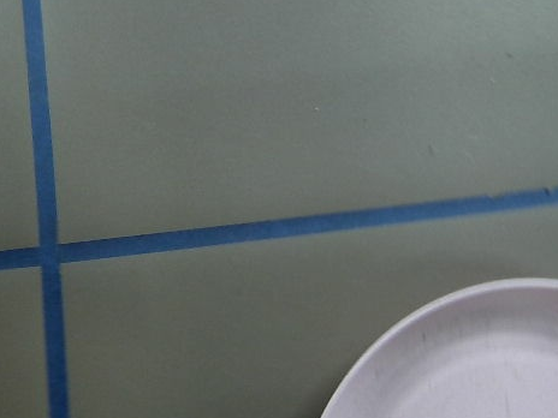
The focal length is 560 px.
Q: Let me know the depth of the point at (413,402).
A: I'd estimate 0.278m.
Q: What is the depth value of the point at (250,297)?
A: The camera is 0.288m from the point at (250,297).
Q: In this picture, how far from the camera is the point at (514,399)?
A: 0.280m, roughly.
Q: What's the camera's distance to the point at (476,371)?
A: The depth is 0.281m.
